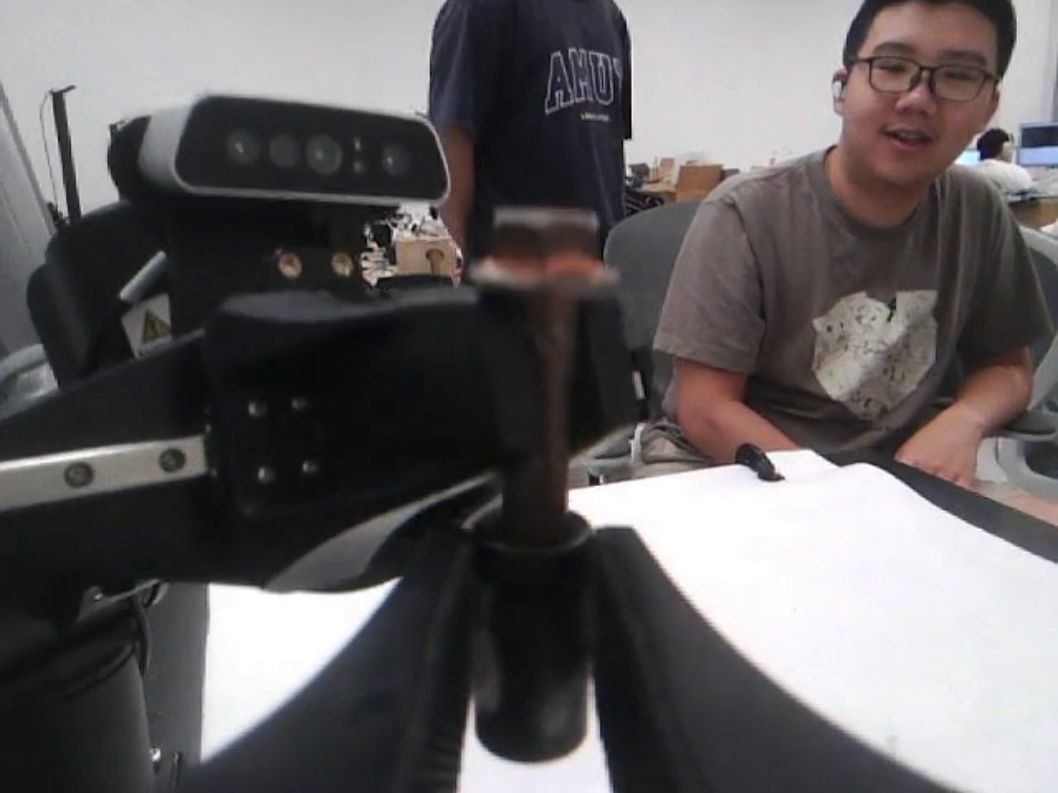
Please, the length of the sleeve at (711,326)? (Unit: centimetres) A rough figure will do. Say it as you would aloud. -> eighteen centimetres
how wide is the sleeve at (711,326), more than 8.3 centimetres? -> yes
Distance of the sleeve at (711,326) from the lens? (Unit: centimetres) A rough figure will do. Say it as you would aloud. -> ninety-four centimetres
